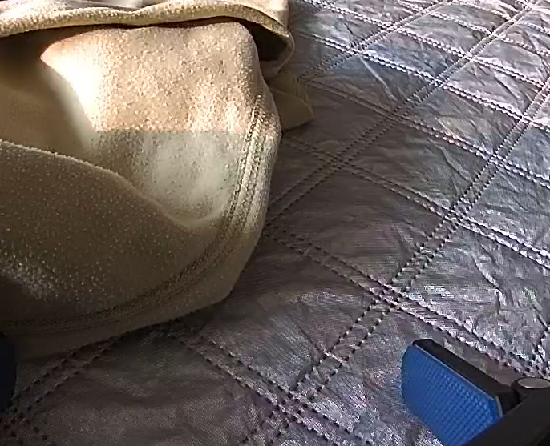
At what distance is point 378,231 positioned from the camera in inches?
7.98

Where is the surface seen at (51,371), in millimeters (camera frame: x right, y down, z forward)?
(-57, 39, 145)

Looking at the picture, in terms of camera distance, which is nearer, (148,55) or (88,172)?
(88,172)

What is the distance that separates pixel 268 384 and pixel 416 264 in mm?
68

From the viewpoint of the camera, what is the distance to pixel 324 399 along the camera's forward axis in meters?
0.15

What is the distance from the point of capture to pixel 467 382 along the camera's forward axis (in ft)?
0.34

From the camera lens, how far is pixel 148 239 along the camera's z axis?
0.14 m

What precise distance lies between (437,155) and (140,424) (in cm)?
16.3

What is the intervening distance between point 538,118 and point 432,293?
14.5cm

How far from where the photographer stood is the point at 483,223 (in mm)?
211

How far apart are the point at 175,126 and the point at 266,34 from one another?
0.248ft

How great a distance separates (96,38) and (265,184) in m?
0.08

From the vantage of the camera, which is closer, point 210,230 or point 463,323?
point 210,230

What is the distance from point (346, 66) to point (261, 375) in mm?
188

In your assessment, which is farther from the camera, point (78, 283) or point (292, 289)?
point (292, 289)

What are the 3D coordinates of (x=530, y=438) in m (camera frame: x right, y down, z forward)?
(0.037, 0.031, 0.076)

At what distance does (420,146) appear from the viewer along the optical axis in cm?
24.4

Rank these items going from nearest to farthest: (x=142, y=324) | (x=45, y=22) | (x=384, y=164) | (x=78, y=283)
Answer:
(x=78, y=283), (x=142, y=324), (x=45, y=22), (x=384, y=164)

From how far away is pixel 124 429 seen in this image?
0.448 feet

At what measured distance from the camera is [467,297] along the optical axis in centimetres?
18.2

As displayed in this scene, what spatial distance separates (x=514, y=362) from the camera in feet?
0.54

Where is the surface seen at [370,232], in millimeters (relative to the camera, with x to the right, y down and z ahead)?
(32, 3, 201)

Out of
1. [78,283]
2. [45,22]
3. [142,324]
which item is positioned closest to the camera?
[78,283]
